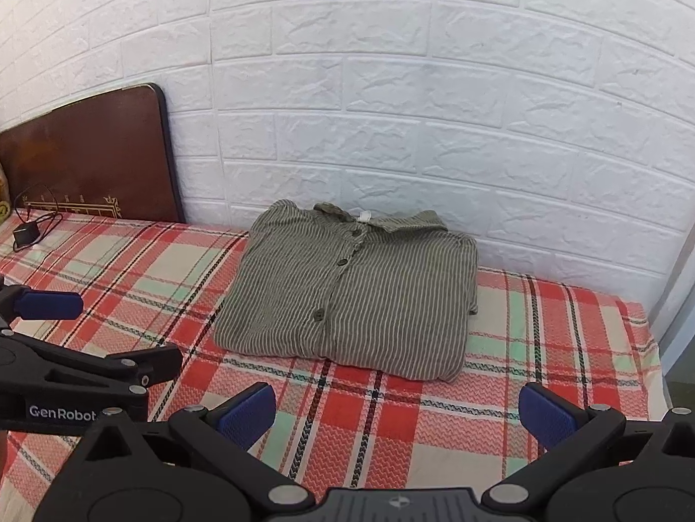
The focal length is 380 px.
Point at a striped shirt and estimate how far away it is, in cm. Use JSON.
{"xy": [382, 292], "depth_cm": 35.5}
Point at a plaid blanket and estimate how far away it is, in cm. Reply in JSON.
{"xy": [153, 283], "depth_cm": 43.4}
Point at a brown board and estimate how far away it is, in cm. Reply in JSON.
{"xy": [100, 156], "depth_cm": 50.2}
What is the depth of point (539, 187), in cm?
43.5
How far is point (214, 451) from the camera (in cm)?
6.6
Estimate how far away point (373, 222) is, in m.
0.41
